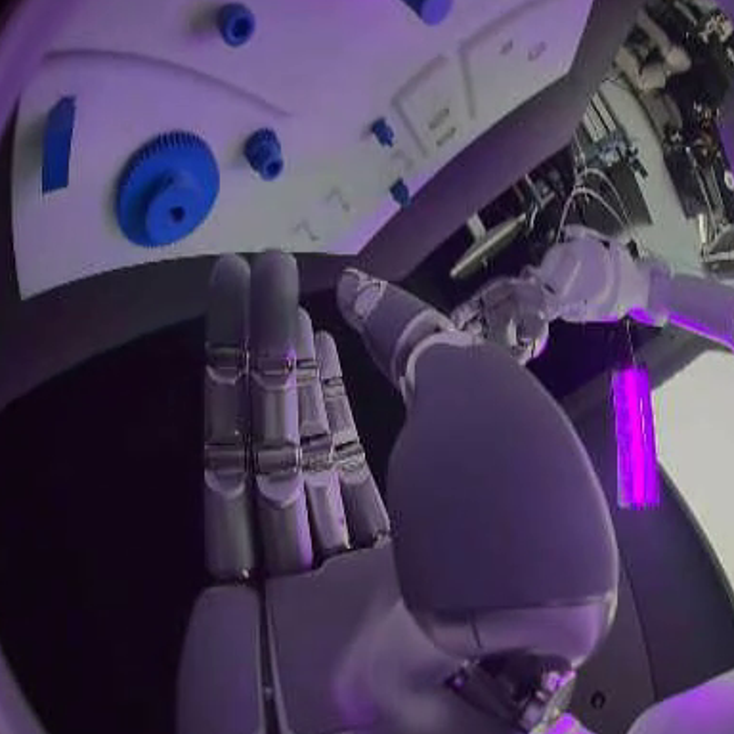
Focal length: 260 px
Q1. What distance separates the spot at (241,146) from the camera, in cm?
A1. 13.1 cm.

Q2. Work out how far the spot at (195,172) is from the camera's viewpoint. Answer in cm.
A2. 10.8 cm.

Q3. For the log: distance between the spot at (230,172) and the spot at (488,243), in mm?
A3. 1592 mm.

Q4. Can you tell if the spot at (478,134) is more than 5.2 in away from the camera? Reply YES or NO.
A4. YES.

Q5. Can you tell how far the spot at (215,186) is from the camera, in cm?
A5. 12.5 cm.

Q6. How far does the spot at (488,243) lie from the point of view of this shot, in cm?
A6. 140.8 cm.

